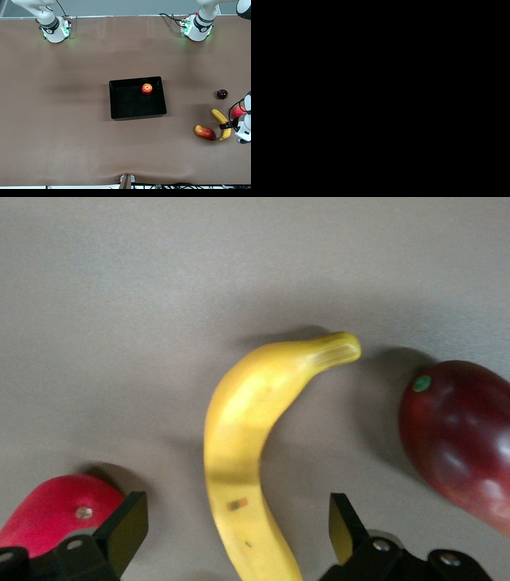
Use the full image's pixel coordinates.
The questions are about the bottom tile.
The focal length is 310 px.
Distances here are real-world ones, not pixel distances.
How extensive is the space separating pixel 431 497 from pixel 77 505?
0.721ft

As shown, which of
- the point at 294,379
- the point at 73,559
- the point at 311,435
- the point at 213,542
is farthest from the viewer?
the point at 213,542

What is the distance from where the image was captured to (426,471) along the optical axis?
6.19 inches

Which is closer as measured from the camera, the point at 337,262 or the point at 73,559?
the point at 73,559

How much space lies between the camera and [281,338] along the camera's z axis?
18.5 cm

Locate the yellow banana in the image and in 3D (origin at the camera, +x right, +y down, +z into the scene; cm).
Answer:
[243, 453], at (-0.8, 3.3, 16.8)

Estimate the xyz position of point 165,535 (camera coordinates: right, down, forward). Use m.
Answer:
(-0.069, 0.106, 0.228)

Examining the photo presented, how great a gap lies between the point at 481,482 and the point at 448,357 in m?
0.07

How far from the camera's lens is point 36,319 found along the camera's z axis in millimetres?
192

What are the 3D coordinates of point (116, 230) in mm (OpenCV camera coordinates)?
(-81, -92, 175)

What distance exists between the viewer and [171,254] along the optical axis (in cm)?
17.7

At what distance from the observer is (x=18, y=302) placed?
0.624 feet

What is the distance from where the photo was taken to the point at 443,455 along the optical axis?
5.71 inches

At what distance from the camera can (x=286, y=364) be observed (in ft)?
0.53

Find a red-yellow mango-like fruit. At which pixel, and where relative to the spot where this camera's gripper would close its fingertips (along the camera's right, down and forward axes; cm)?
(462, 437), offset (10.3, -4.2, -2.5)

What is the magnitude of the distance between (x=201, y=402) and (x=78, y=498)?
0.09 m

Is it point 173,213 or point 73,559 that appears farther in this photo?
point 173,213

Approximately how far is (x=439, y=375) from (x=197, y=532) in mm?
189

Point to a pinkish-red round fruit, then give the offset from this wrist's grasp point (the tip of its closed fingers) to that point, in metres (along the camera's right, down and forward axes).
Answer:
(48, 513), offset (-0.104, 0.004, 0.003)

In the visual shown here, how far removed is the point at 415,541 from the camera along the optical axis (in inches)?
8.39
